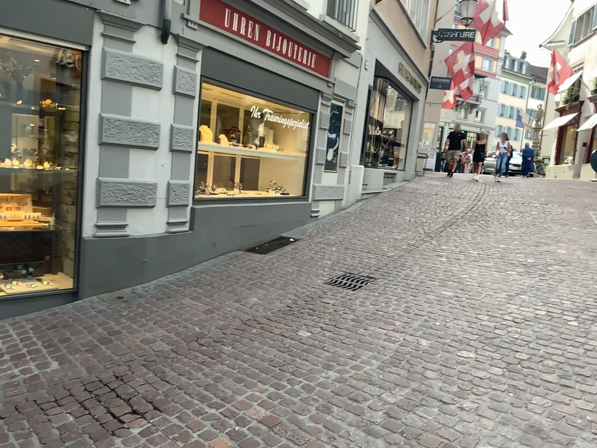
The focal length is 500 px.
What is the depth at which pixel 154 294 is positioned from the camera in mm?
4477

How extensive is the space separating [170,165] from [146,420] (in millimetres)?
2866

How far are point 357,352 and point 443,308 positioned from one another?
129 centimetres

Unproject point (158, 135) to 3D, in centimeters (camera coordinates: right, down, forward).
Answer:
(-128, -84, 471)

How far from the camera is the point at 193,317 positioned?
3.97 meters

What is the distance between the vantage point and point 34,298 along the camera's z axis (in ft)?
13.7

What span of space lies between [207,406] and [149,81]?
3.04m

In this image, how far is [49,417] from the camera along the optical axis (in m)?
2.60

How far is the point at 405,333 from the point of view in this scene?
3656 mm

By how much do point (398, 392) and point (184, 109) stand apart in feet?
11.4

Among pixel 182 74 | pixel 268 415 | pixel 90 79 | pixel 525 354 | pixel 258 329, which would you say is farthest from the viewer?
pixel 182 74

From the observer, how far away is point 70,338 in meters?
3.58

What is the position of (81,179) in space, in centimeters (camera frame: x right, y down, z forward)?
(-186, -39, 436)

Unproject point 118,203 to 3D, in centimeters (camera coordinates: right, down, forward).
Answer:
(-158, -19, 449)

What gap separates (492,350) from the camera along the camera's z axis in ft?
11.0

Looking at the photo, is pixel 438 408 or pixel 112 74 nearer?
pixel 438 408

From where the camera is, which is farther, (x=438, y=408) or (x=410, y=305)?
(x=410, y=305)

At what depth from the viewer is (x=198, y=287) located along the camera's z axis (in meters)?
4.68

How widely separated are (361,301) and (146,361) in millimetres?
1968

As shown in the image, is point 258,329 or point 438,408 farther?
point 258,329

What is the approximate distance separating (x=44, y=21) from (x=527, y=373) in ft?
14.0

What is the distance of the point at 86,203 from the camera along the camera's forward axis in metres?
4.30

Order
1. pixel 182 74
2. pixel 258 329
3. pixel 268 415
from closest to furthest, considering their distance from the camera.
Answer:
pixel 268 415, pixel 258 329, pixel 182 74
